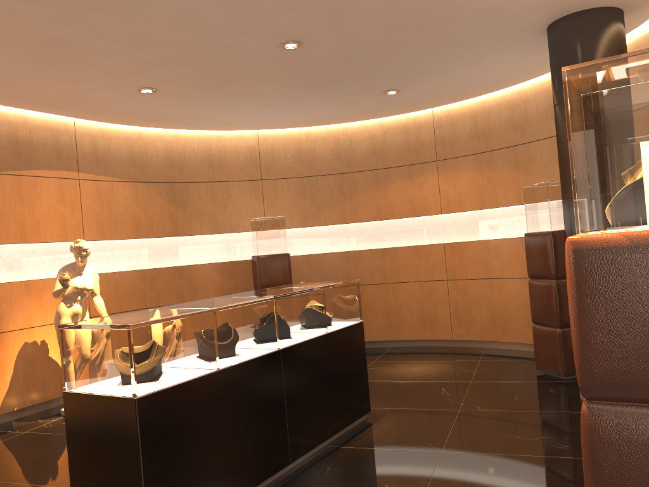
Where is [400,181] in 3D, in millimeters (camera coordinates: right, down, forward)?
(1088, -888, 8074)

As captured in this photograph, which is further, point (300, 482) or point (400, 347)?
point (400, 347)

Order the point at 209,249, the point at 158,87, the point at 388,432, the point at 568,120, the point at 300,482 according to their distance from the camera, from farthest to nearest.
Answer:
the point at 209,249 > the point at 158,87 > the point at 388,432 > the point at 300,482 > the point at 568,120

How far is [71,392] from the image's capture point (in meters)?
3.11

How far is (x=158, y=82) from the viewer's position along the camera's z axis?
5615mm

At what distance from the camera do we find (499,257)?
7321 mm

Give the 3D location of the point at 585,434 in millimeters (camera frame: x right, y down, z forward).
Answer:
(767, 562, 1653)

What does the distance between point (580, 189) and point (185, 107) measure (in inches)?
224

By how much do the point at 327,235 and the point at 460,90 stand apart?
278 centimetres

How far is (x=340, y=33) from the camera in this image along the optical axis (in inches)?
187

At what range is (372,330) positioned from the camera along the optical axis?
8.23 meters

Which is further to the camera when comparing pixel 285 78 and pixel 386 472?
pixel 285 78

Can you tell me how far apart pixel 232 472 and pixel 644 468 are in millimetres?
2448

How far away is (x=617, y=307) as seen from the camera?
158 cm

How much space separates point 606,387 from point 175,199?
6.82 m

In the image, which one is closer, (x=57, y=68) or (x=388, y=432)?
(x=388, y=432)

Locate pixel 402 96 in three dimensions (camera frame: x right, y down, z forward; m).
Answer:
(0.97, -1.82, 6.97)

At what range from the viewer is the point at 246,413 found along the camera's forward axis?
354 centimetres

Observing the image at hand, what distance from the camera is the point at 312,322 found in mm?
4277

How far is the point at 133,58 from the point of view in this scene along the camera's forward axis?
16.0ft

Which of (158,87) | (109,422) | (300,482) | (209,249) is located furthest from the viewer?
(209,249)

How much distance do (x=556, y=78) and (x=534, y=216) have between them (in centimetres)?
153

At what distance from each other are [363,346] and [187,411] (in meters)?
2.13
